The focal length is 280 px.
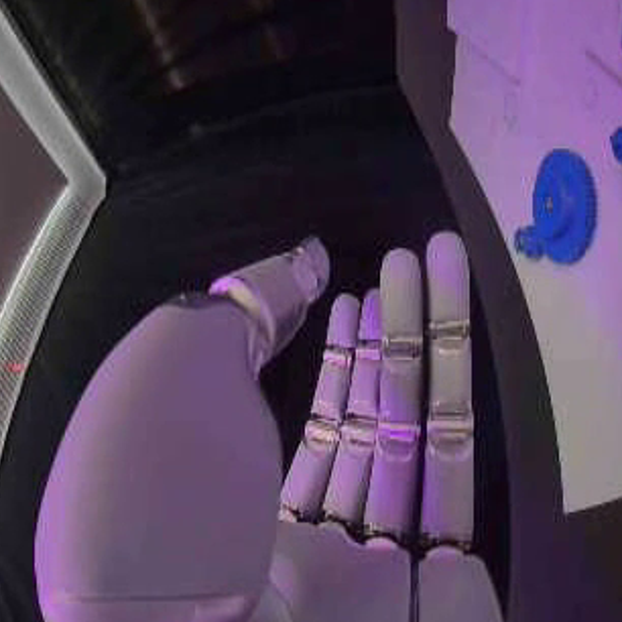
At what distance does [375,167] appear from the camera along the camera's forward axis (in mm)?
911

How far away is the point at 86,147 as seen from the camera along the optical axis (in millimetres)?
1232

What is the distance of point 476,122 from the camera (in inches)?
10.55

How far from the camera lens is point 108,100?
3.613 feet

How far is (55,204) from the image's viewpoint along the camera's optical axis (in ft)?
3.595

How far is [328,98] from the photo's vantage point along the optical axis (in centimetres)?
117.4

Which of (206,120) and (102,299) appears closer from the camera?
(102,299)

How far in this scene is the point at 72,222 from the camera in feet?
4.057

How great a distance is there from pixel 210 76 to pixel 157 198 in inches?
21.86

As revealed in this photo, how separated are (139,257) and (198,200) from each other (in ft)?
1.073

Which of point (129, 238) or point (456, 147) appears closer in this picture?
point (456, 147)

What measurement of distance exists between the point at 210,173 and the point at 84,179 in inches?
37.73

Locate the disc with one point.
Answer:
(560, 200)

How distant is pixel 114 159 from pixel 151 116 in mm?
433

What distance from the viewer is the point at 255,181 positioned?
1035 mm

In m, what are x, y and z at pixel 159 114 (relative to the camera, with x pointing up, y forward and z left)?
(0.907, 1.241, 0.784)

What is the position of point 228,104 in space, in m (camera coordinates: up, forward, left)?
(0.868, 1.245, 0.384)

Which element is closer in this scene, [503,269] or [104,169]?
[503,269]
